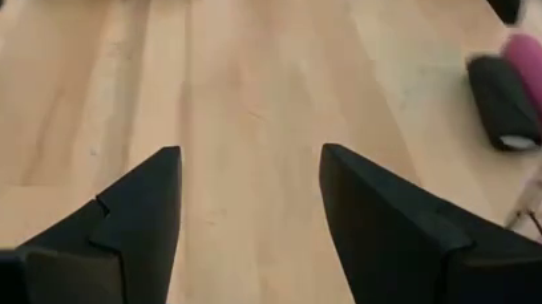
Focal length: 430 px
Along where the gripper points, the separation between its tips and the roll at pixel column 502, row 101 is 25 cm.
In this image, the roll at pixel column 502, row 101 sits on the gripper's right.
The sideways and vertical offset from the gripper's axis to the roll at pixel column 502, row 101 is 25 cm right and 9 cm down.
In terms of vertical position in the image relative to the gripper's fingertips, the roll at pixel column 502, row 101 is further up.
